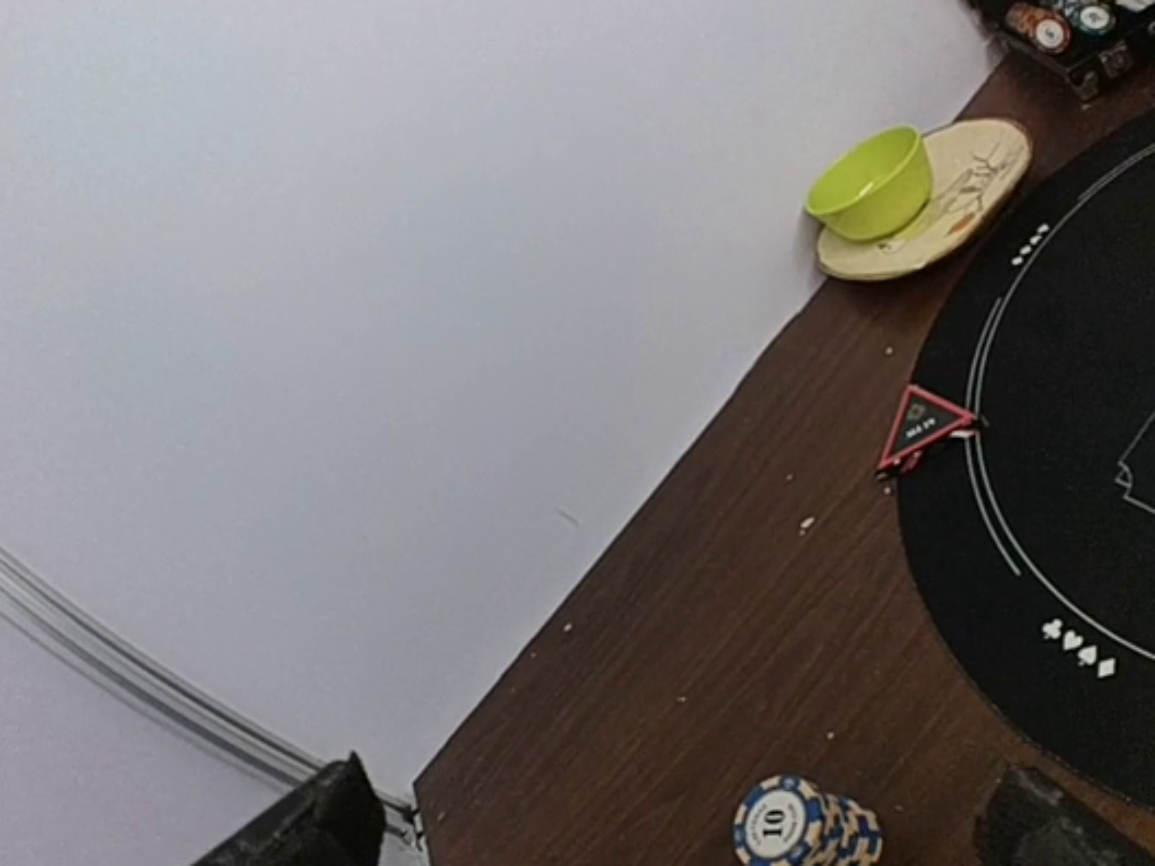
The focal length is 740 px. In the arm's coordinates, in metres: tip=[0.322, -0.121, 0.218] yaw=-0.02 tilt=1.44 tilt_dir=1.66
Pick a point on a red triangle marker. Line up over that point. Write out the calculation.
Red triangle marker: at (926, 418)
Going straight down, the gripper lands: below the picture
Offset right in the picture ≈ 0.026 m
Offset up in the picture ≈ 0.290 m
Picture right, in the arm's axes = (cos(yaw), sin(yaw)) = (cos(-0.02), sin(-0.02)) = (1.000, -0.020)
Picture up, in the arm's axes = (-sin(yaw), cos(yaw)) = (0.020, 1.000)
Move = offset right · picture right + offset up · picture up = 0.026 · (1.000, -0.020) + 0.290 · (0.020, 1.000) = (0.032, 0.289) m
Goal = tip + move = (0.322, -0.121) + (0.032, 0.289) = (0.354, 0.168) m
Length of the move = √(0.032² + 0.289²) = 0.291 m
Lined up before moving (within 0.02 m)? 0.291 ≥ 0.02, so no
